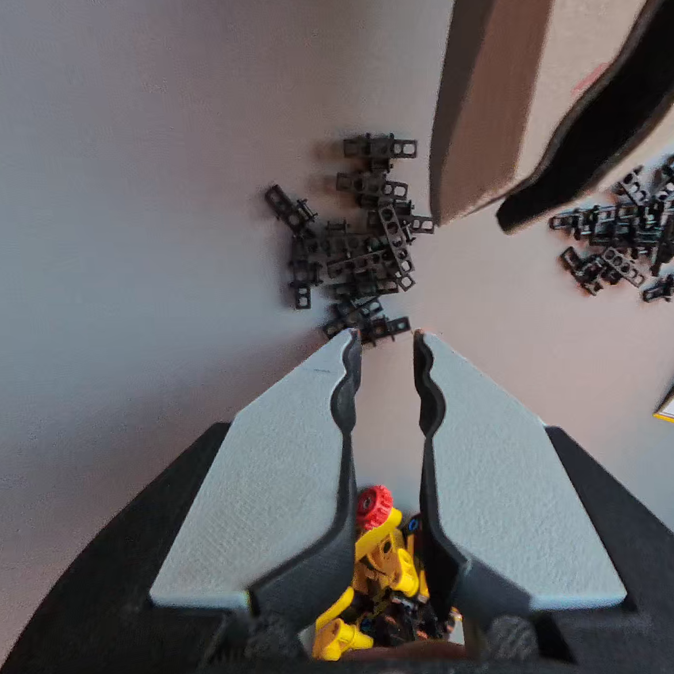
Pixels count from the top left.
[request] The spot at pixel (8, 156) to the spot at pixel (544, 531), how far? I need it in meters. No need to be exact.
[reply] 0.16 m.
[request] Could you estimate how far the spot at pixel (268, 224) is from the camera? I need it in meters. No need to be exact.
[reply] 0.15 m.
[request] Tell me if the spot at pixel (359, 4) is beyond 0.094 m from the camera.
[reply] Yes.
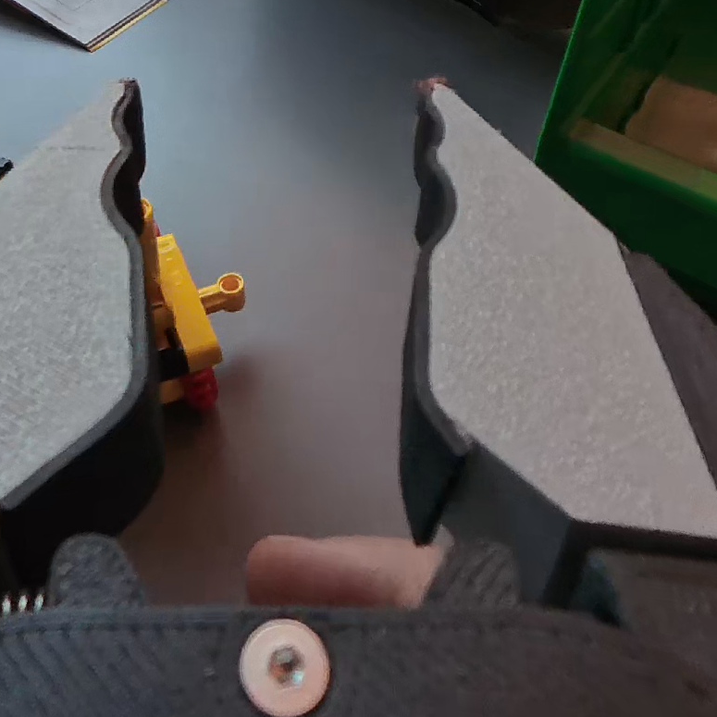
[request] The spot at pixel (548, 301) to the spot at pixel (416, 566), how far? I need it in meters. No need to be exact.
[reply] 0.11 m.
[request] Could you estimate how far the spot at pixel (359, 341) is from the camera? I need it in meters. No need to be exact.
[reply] 0.22 m.
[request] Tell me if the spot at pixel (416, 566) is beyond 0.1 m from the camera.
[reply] Yes.
